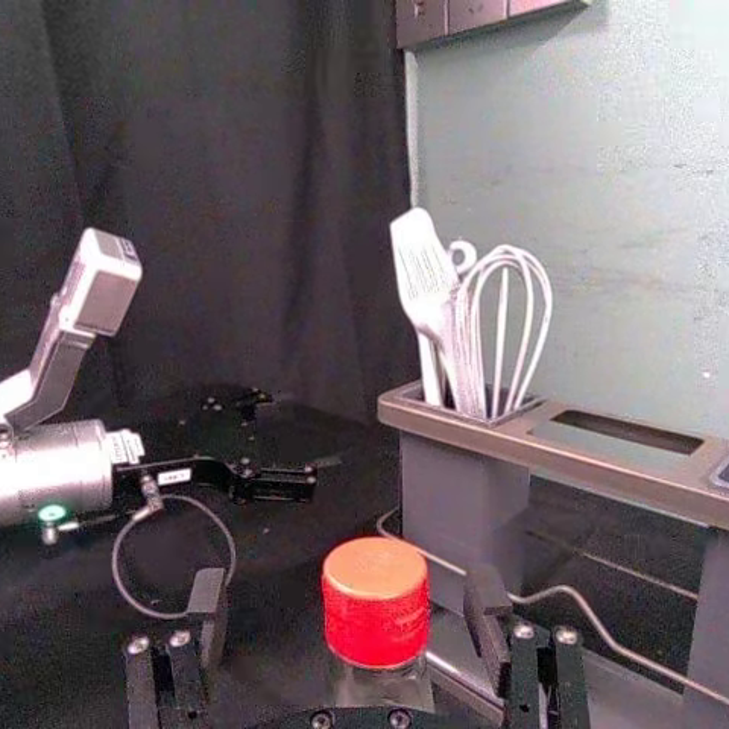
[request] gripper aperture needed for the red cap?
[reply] 2.9 centimetres
